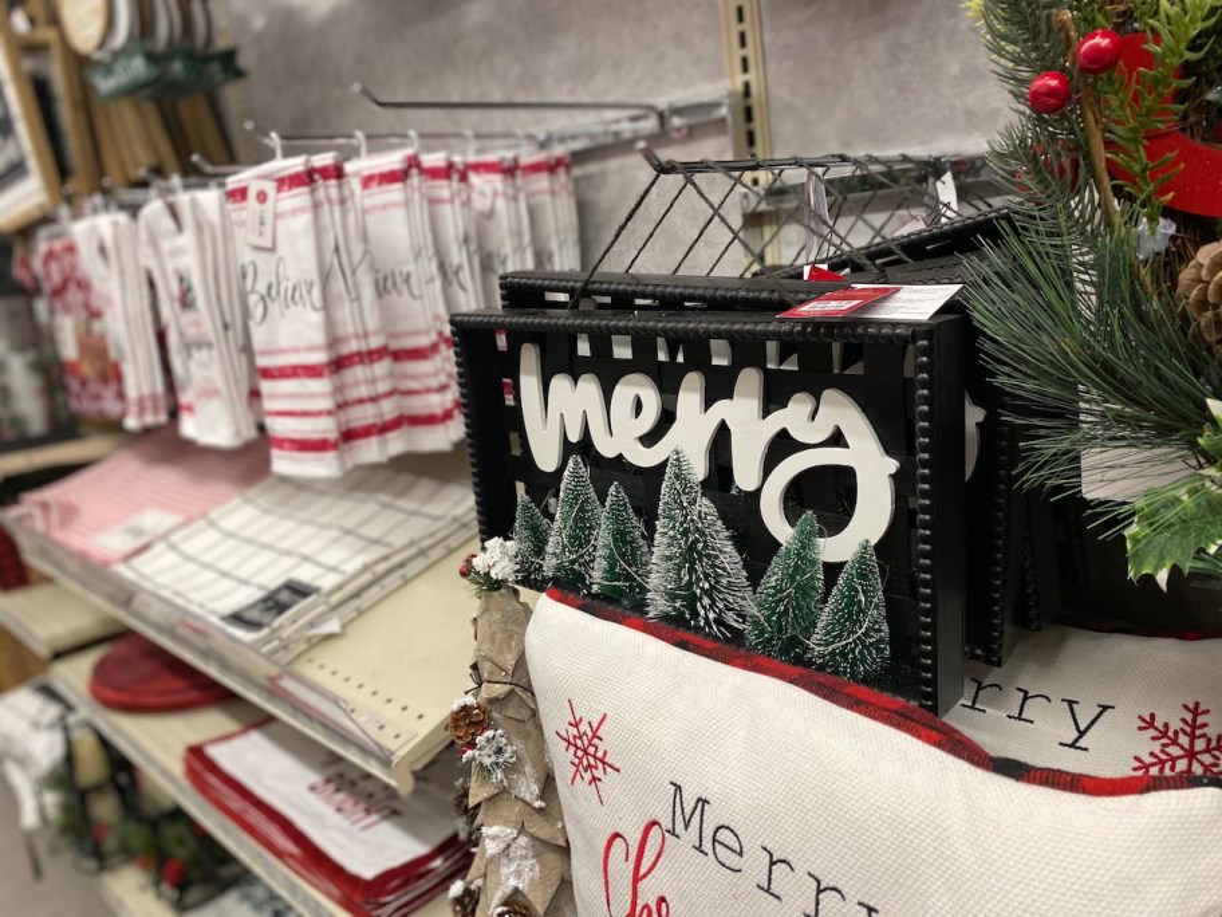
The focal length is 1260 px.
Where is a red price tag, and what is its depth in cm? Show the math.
Pixel: (838, 302)
Opposite edges: (777, 317), (898, 287)
Span in the image = sqrt((898 - 777)^2 + (317 - 287)^2) = 125 px
Physical span ≈ 6.6 cm
Distance from the camera = focal length * physical span / span in the image = 1260 * 6.6 / 125 = 66.5 cm
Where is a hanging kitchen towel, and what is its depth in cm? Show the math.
Pixel: (287, 315)
Opposite edges: (268, 162), (311, 476)
Span in the image = sqrt((311 - 268)^2 + (476 - 162)^2) = 317 px
Physical span ≈ 31.8 cm
Distance from the camera = focal length * physical span / span in the image = 1260 * 31.8 / 317 = 126.4 cm
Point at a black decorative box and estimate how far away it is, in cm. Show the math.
Pixel: (737, 431)
Opposite edges: (452, 322), (962, 515)
Span in the image = sqrt((962 - 452)^2 + (515 - 322)^2) = 545 px
Physical span ≈ 31.4 cm
Distance from the camera = focal length * physical span / span in the image = 1260 * 31.4 / 545 = 72.6 cm
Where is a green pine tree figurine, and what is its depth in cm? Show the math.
Pixel: (694, 561)
Opposite edges: (671, 453), (713, 636)
Span in the image = sqrt((713 - 671)^2 + (636 - 453)^2) = 188 px
Physical span ≈ 11.3 cm
Distance from the camera = focal length * physical span / span in the image = 1260 * 11.3 / 188 = 75.7 cm
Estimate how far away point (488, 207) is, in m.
1.30
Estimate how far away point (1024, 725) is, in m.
0.74
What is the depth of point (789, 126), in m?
1.15
